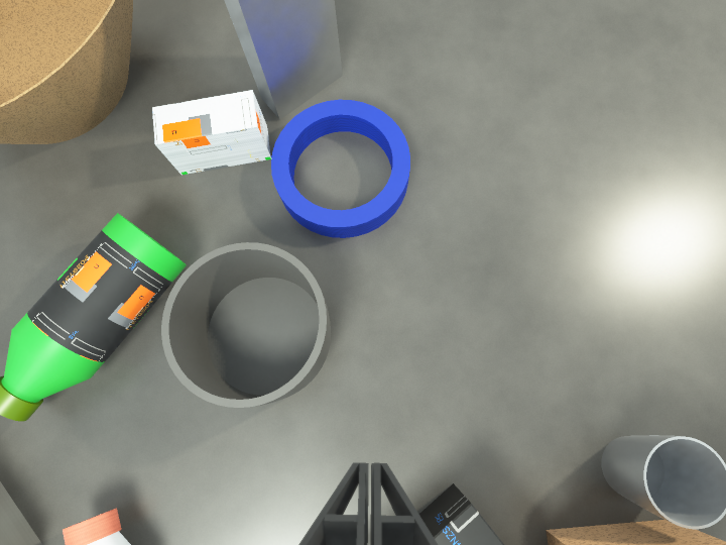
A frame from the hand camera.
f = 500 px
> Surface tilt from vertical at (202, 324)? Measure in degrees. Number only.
4
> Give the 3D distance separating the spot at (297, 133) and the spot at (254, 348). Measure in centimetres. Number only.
16.0
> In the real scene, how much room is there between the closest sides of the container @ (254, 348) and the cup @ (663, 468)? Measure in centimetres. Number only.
18.8
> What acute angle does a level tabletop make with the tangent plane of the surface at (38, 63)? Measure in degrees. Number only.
0
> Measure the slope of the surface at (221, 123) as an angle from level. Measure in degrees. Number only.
0
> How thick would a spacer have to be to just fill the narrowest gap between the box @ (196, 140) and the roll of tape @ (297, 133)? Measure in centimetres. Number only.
0.7
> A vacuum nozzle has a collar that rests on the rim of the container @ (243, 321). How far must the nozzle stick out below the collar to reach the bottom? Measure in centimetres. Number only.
6.0
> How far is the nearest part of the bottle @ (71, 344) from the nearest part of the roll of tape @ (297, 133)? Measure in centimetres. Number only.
8.1
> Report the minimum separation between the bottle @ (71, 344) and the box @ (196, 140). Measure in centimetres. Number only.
5.2
